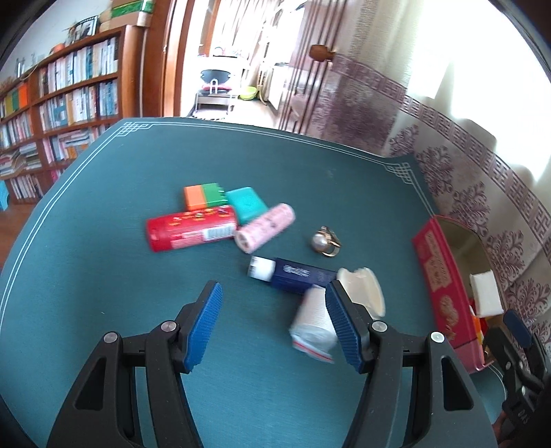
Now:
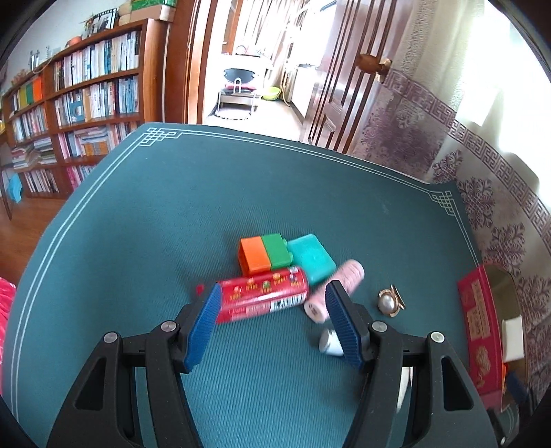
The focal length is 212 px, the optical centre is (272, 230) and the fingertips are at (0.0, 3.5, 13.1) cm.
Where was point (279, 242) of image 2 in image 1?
[215, 188]
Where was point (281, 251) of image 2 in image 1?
[215, 194]
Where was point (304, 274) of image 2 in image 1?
[235, 212]
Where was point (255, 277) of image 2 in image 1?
[192, 211]
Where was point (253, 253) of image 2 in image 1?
[192, 195]
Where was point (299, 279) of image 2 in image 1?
[228, 212]
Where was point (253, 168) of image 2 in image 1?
[209, 146]
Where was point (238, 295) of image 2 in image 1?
[176, 223]
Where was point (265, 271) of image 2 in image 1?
[201, 207]
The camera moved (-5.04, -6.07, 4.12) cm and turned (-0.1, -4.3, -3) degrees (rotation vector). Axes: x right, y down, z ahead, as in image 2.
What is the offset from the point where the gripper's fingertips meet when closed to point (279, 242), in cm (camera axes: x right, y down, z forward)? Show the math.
Same point in image 1: (215, 188)
Lens distortion: small
Corrected for the turn = (215, 188) rotated by (0.1, 4.3, 3) degrees = (234, 186)
Parallax in y = 186 - 242 = -56 px
Pixels from centre = 186 - 230 = -44 px
Depth = (focal length · move down - pixels from centre · move ahead) / parallax = (212 · (-6.07) - (-44) · 4.12) / (-56) = (-1286.84 - (-181.28)) / (-56) = -1105.56 / (-56) = 19.7 cm
Right of the camera = (x - centre x) · depth / focal length = (279 - 272) · 19.7 / 212 = 0.7 cm
Down from the camera = (y - centre y) · depth / focal length = (242 - 230) · 19.7 / 212 = 1.1 cm
Offset = (right, down, depth) - fingertips = (0.7, 1.1, 19.7) - (0.0, 3.5, 13.1) = (0.7, -2.4, 6.6) cm
Between the fingers? no
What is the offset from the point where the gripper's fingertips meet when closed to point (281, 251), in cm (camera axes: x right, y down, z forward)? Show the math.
Same point in image 1: (215, 194)
Lens distortion: small
Corrected for the turn = (215, 194) rotated by (0.1, 4.3, 3) degrees = (234, 192)
Parallax in y = 192 - 251 = -59 px
Pixels from centre = 192 - 230 = -38 px
Depth = (focal length · move down - pixels from centre · move ahead) / parallax = (212 · (-6.07) - (-38) · 4.12) / (-59) = (-1286.84 - (-156.56)) / (-59) = -1130.28 / (-59) = 19.2 cm
Right of the camera = (x - centre x) · depth / focal length = (281 - 272) · 19.2 / 212 = 0.8 cm
Down from the camera = (y - centre y) · depth / focal length = (251 - 230) · 19.2 / 212 = 1.9 cm
Offset = (right, down, depth) - fingertips = (0.8, 1.9, 19.2) - (0.0, 3.5, 13.1) = (0.8, -1.6, 6.1) cm
Between the fingers? no
